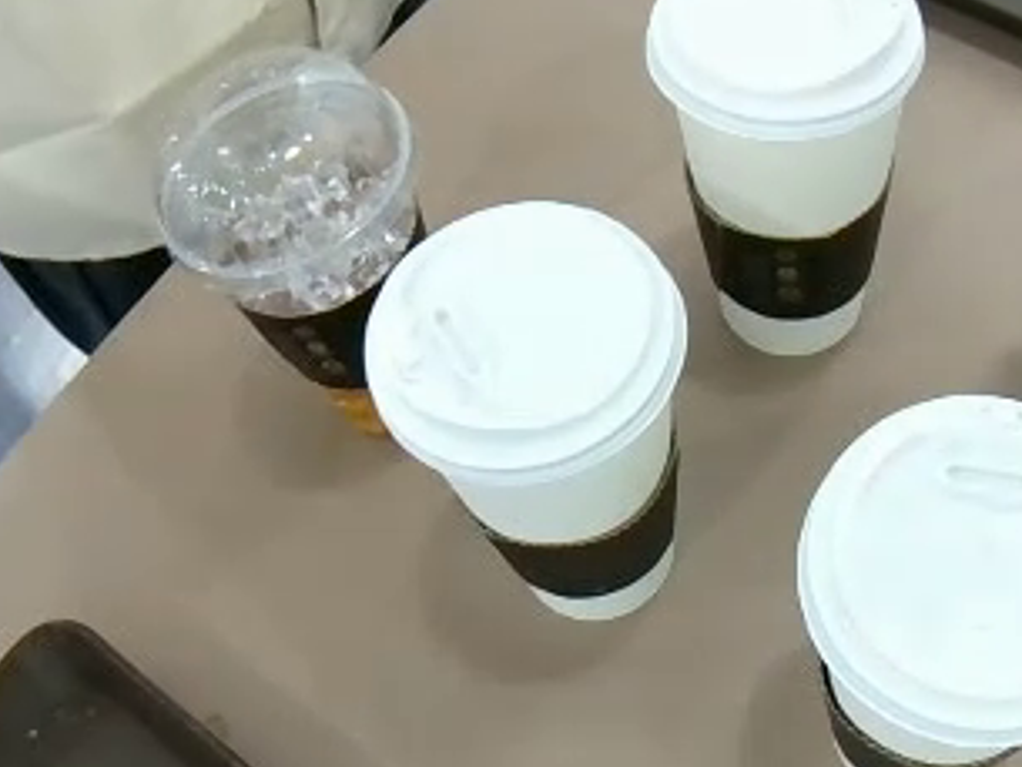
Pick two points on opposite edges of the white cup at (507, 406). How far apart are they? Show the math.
True span ≈ 8.1 cm
Edge pixels: (376, 398), (670, 417)
Span in the image = √((670 - 376)² + (417 - 398)²) = 295 px
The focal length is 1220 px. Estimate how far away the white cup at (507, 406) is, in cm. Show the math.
Distance from the camera = focal length × true span / span in the image = 1220 × 8.1 / 295 = 33.5 cm
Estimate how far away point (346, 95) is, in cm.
38.7
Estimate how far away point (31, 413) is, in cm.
169.2
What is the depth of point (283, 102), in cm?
37.9
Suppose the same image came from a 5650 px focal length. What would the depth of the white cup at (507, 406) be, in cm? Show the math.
Distance from the camera = focal length × true span / span in the image = 5650 × 8.1 / 295 = 155.1 cm
